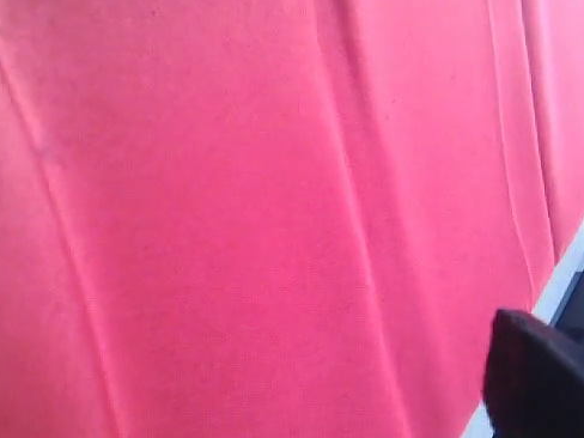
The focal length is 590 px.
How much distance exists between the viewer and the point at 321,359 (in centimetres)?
21.7

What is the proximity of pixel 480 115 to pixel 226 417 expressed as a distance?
215mm

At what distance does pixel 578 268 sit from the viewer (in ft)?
1.658

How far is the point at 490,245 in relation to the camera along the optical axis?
33.7 cm

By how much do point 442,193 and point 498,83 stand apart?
3.56 inches

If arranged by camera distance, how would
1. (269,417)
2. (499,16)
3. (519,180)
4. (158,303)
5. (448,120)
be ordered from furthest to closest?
(519,180) → (499,16) → (448,120) → (269,417) → (158,303)

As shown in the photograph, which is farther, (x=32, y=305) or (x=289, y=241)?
(x=289, y=241)

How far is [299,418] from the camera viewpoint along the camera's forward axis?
20.9cm

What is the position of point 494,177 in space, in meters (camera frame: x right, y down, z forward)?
(0.115, -0.024, 0.338)

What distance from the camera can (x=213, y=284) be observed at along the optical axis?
0.567ft

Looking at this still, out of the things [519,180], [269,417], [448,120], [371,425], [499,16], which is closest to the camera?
[269,417]

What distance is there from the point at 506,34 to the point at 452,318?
16.6 cm

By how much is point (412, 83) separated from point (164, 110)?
5.39 inches

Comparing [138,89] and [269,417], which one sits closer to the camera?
[138,89]

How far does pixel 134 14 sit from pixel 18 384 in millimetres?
94

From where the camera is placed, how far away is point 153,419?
0.523 feet

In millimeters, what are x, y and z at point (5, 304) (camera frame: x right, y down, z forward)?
(-63, 19, 130)

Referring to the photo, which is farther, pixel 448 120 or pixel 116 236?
pixel 448 120

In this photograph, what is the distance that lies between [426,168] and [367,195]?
2.07 inches

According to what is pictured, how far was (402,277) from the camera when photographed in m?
0.261

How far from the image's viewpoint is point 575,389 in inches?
3.54

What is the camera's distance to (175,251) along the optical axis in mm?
161

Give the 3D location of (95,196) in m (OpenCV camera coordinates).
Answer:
(-0.048, -0.005, 0.143)
